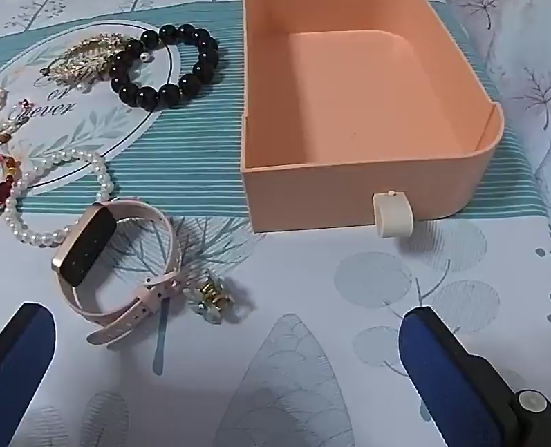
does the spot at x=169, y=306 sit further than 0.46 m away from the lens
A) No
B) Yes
A)
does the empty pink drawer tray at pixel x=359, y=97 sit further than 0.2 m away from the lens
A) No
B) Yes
B)
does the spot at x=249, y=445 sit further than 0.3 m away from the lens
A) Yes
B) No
B)
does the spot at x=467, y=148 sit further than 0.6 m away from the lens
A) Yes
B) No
B)
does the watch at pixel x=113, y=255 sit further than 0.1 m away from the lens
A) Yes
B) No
A)
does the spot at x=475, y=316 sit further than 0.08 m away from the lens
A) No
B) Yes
B)
